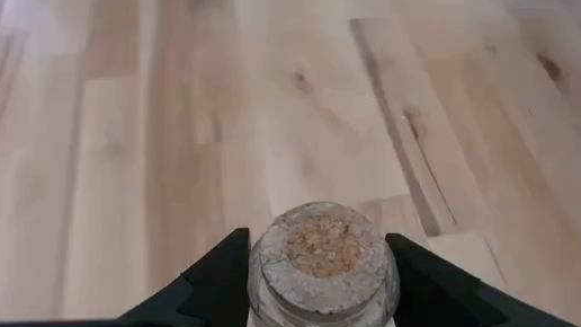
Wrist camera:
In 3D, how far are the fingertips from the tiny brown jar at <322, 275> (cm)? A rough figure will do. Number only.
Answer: 3
